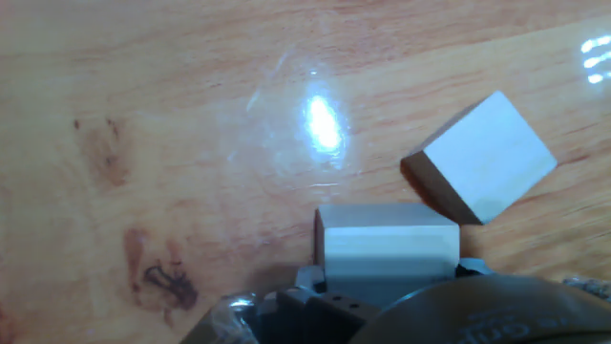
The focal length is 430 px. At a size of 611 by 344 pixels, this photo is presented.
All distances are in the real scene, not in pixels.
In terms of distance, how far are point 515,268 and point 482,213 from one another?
71 millimetres

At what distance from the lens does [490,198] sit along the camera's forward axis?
0.711 ft

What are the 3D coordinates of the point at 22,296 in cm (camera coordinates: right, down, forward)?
(-16.8, 7.0, 25.0)

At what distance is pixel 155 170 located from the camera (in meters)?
0.258

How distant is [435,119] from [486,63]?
4.8 cm

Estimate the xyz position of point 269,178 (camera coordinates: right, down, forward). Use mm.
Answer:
(-25, 2, 261)

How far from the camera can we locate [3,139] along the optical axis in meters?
0.256

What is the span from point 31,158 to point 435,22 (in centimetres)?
25.7

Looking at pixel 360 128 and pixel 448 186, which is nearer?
pixel 448 186

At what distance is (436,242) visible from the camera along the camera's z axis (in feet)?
0.565

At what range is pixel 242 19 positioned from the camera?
0.266 m

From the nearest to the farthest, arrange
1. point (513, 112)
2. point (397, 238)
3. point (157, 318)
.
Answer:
point (397, 238)
point (513, 112)
point (157, 318)

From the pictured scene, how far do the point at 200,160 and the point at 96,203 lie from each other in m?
0.065

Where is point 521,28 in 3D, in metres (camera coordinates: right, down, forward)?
(0.131, -0.091, 0.271)

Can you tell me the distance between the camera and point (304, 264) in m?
0.258

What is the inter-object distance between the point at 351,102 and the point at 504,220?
0.386ft

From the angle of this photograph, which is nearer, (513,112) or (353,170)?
(513,112)

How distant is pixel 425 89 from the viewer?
0.267m

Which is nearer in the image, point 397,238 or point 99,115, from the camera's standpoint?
point 397,238

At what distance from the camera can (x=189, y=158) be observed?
0.260m

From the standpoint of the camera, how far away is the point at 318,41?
0.267 m

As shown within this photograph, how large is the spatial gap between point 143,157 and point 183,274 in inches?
2.90

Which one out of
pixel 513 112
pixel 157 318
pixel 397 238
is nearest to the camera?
pixel 397 238
